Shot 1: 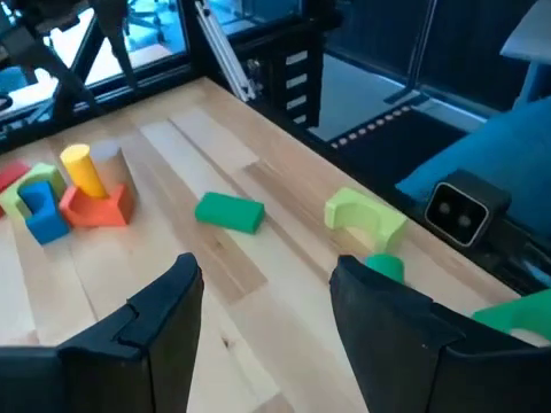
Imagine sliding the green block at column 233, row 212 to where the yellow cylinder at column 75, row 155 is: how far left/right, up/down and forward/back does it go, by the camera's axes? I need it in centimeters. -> 15.1 to the left / 5.5 up / 1.2 forward
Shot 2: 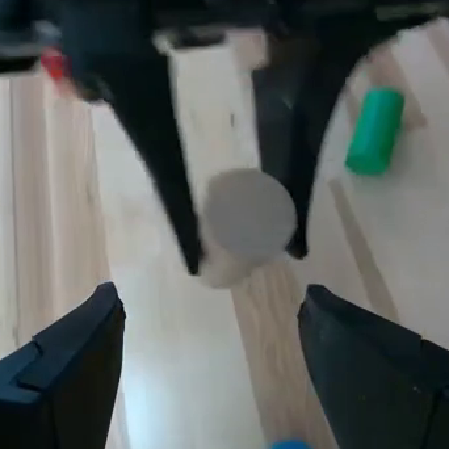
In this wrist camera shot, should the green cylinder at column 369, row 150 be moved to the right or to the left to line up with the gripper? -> left
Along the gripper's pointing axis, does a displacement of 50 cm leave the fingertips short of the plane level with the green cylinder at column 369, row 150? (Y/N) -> N.
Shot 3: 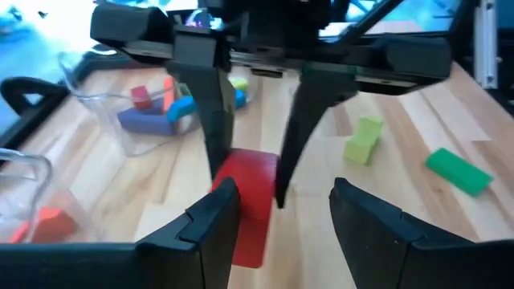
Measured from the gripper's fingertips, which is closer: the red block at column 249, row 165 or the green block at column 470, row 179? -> red block
